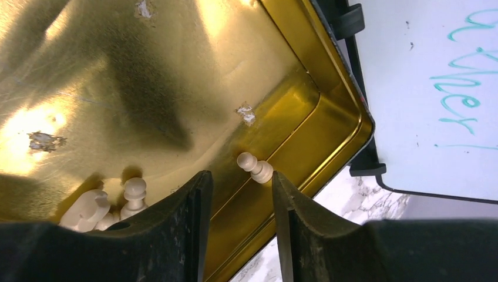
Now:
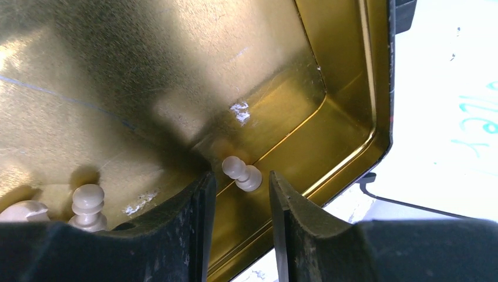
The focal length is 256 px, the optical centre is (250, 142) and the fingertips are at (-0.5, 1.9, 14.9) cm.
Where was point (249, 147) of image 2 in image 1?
[259, 144]
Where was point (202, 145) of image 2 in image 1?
[219, 143]
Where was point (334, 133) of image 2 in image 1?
[330, 124]
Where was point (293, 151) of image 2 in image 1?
[298, 144]
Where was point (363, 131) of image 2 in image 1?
[353, 119]
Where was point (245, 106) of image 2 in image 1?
[249, 108]
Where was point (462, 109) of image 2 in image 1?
[438, 89]
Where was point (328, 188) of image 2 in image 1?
[327, 172]
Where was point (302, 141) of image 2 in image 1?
[304, 136]
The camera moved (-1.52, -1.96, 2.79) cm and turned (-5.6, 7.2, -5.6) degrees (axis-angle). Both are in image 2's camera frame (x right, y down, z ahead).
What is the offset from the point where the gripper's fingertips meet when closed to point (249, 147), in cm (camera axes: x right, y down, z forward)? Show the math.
Match in image 1: (259, 144)
Lens distortion: small
Corrected for the turn = (259, 144) rotated by (5.6, -7.2, 5.6) degrees = (228, 118)
Disparity in y = 118 - 147 = -29 px
Pixels from centre = 118 - 142 = -24 px
Depth = (focal length * move down - pixels from centre * move ahead) / disparity = (256 * (-1.96) - (-24) * 2.79) / (-29) = (-501.76 - (-66.96)) / (-29) = -434.8 / (-29) = 15.0 cm
Right of the camera = (x - centre x) * depth / focal length = (249 - 250) * 15.0 / 256 = -0.1 cm
Down from the camera = (y - centre y) * depth / focal length = (147 - 142) * 15.0 / 256 = 0.3 cm
From the fingertips = (right, down, depth) - fingertips = (-0.1, 0.3, 15.0) - (-0.5, 1.9, 14.9) = (0.4, -1.6, 0.1) cm
Between the fingers? maybe
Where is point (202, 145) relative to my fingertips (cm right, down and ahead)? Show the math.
Match in image 1: (219, 143)
Lens distortion: small
Corrected for the turn = (219, 143) rotated by (5.6, -7.2, 5.6) degrees = (187, 113)
Disparity in y = 113 - 145 = -32 px
Pixels from centre = 113 - 142 = -29 px
Depth = (focal length * move down - pixels from centre * move ahead) / disparity = (256 * (-1.96) - (-29) * 2.79) / (-32) = (-501.76 - (-80.91)) / (-32) = -420.85 / (-32) = 13.2 cm
Right of the camera = (x - centre x) * depth / focal length = (202 - 250) * 13.2 / 256 = -2.5 cm
Down from the camera = (y - centre y) * depth / focal length = (145 - 142) * 13.2 / 256 = 0.2 cm
From the fingertips = (right, down, depth) - fingertips = (-2.5, 0.2, 13.2) - (-0.5, 1.9, 14.9) = (-2.0, -1.7, -1.7) cm
Between the fingers? no
